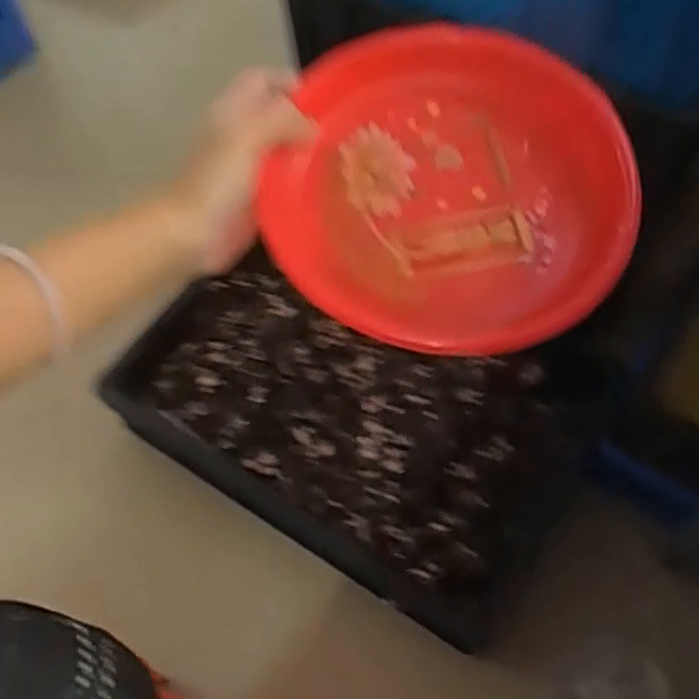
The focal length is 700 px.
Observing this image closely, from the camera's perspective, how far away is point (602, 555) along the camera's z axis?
82.3 centimetres

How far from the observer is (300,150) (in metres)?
0.386

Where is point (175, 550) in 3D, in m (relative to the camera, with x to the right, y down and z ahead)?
(-0.248, 0.285, 1.000)

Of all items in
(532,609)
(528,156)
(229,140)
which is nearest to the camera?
(229,140)

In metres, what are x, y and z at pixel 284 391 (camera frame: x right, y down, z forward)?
(-0.085, 0.055, 0.912)

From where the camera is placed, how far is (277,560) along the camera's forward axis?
3.259 ft

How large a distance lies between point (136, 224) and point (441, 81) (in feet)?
0.646

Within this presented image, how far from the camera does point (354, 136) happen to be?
42.0 centimetres

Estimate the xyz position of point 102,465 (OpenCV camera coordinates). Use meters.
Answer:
(-0.344, 0.162, 0.985)

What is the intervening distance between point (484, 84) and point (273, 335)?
564 mm

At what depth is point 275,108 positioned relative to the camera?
381mm

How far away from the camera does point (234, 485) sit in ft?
3.159

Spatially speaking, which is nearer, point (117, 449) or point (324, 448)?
point (324, 448)

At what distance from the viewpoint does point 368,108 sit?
1.387 ft

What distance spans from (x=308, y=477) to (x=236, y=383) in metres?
0.170

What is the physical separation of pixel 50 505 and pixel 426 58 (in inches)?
31.97

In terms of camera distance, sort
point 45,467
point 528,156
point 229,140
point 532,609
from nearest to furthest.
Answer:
point 229,140, point 528,156, point 532,609, point 45,467

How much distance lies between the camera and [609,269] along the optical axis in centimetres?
35.1

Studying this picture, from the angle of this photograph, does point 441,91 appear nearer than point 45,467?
Yes

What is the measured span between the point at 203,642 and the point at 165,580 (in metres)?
0.102

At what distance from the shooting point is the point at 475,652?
2.852 feet

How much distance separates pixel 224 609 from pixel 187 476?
193 mm
